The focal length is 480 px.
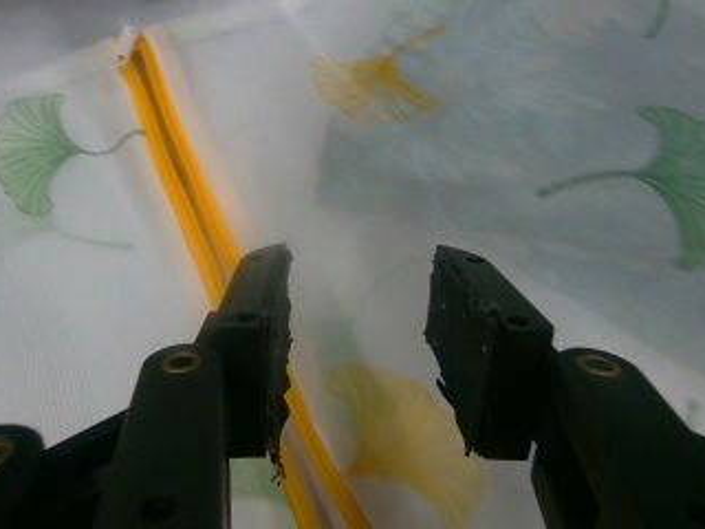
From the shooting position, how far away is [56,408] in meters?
0.138

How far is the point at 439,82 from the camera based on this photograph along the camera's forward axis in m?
0.203

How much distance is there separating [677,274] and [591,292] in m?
0.033

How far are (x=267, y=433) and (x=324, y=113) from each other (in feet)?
0.469

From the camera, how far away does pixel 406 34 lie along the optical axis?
0.212 m

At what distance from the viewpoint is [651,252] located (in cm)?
18.0

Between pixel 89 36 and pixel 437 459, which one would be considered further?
pixel 89 36

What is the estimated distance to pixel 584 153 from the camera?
195 mm

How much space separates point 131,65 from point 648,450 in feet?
0.687

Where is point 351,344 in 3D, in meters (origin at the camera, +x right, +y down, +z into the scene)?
(-0.001, 0.026, 0.155)

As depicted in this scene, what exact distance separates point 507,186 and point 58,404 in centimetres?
17.1

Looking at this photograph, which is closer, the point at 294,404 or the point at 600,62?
the point at 294,404

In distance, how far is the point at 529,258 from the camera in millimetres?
174

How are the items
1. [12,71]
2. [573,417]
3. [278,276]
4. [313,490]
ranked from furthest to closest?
1. [12,71]
2. [313,490]
3. [278,276]
4. [573,417]

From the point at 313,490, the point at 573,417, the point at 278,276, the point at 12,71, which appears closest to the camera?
the point at 573,417

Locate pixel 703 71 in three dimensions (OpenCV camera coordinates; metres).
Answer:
(0.152, -0.084, 0.220)

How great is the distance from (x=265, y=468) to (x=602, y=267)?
13.3 centimetres

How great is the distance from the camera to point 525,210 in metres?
0.182

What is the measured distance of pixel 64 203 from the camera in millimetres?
164

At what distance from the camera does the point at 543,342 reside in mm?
77

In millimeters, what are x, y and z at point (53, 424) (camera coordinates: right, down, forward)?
(-89, 48, 136)

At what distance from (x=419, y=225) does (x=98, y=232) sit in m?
0.114

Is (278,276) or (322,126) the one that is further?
(322,126)
